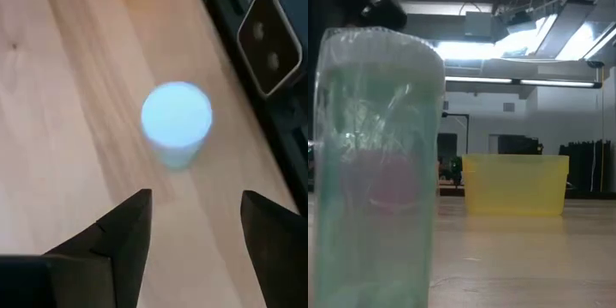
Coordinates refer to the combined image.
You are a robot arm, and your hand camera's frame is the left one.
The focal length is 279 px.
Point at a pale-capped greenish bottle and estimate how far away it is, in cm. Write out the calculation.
Location: (177, 115)
Opposite edges: (146, 98), (202, 142)
Size in the image = √((202 - 146)² + (142 - 98)²) = 71 px
Physical size ≈ 2.7 cm
Depth = focal length × physical size / size in the image = 279 × 2.7 / 71 = 10.6 cm
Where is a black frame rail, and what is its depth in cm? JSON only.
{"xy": [298, 111], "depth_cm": 15.6}
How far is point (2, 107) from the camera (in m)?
0.170
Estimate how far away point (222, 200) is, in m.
0.158
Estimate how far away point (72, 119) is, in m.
0.168
